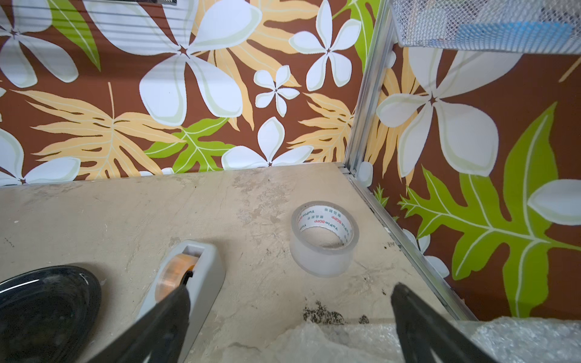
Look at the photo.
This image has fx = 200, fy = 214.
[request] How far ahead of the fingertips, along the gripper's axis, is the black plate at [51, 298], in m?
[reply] Looks like 0.082 m.
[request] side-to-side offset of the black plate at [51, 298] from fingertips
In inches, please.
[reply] About 10.4 in to the left.
